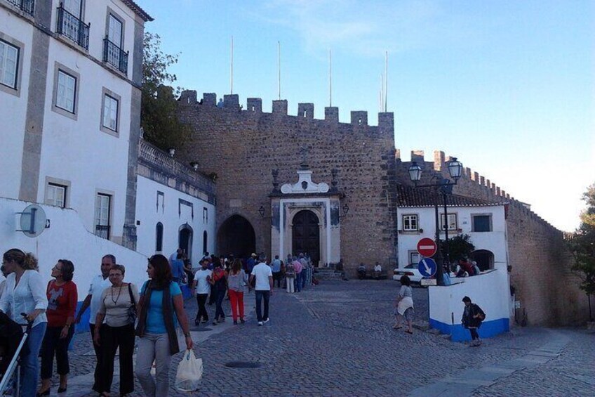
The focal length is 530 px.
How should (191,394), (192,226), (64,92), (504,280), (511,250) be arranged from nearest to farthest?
1. (191,394)
2. (64,92)
3. (504,280)
4. (192,226)
5. (511,250)

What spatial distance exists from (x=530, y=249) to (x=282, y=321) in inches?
995

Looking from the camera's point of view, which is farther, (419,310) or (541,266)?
(541,266)

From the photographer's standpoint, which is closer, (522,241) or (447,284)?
(447,284)

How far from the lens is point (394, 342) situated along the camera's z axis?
11.0 meters

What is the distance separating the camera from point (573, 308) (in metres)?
37.7

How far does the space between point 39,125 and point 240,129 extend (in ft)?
58.8

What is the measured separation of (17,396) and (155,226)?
49.1ft

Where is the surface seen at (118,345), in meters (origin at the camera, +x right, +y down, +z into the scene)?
(-1.97, 1.62, 5.88)

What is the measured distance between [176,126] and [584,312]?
30.9 m

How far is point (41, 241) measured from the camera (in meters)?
9.99

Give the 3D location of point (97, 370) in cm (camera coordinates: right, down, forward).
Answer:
(-218, 187, 581)

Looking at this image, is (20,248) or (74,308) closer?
(74,308)

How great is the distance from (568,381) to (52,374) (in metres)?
7.75

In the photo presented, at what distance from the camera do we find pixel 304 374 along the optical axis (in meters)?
7.55

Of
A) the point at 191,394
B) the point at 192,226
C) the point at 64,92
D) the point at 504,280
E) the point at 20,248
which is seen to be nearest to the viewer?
the point at 191,394

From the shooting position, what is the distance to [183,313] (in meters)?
5.16

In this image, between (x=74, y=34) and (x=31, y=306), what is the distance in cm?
1120

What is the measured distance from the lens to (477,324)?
520 inches

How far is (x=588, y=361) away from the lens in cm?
1230

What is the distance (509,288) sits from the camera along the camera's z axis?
72.2 ft

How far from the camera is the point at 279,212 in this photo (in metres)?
28.8

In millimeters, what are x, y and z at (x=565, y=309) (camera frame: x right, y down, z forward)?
(18603, 7705, 37062)
